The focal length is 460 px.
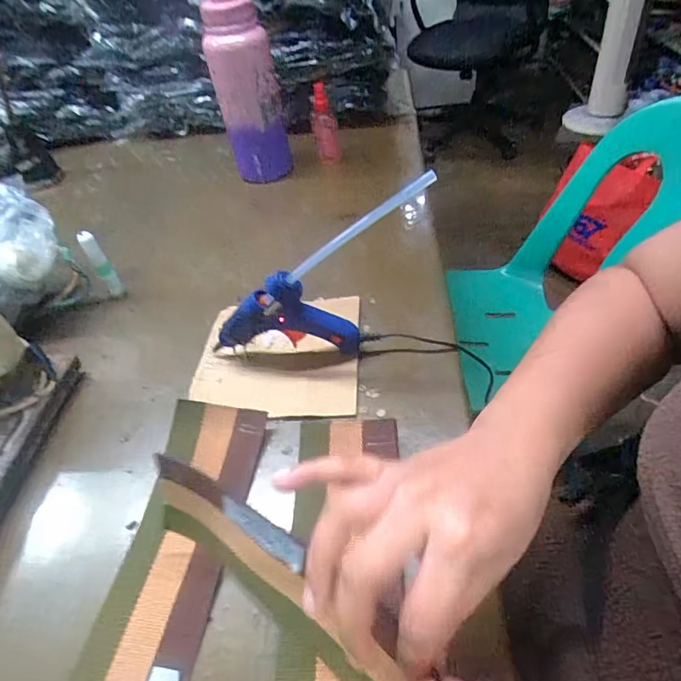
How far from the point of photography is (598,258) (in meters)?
1.390

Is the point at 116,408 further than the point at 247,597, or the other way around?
the point at 116,408

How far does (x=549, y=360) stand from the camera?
0.944 feet

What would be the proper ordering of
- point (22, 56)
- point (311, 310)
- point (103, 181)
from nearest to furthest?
point (311, 310)
point (22, 56)
point (103, 181)

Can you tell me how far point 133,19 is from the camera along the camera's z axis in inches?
30.69

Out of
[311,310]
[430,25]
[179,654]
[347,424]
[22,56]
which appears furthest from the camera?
[430,25]

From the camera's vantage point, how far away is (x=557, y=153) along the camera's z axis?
1876 millimetres

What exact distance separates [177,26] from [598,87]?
1.702 m

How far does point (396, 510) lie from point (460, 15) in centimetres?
260.6

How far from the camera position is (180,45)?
80.6 centimetres

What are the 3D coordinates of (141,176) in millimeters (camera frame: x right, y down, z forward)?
(-416, -343, 984)

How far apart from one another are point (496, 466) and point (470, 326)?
815 millimetres

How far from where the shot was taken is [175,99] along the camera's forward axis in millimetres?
867

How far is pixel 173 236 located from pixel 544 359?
3.200 feet

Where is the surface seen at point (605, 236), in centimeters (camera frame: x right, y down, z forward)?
(78.8, -30.6, 134.6)

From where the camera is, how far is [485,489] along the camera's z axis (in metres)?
0.204

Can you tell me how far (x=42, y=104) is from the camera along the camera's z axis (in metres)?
0.900

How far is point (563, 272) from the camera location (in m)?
1.402

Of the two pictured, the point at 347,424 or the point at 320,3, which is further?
the point at 320,3

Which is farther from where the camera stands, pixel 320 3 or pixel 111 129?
pixel 111 129

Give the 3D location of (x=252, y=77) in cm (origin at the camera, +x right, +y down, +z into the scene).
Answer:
(-11.9, -35.9, 63.8)

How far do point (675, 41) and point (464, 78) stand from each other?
0.948 metres

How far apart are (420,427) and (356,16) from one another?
0.618 meters
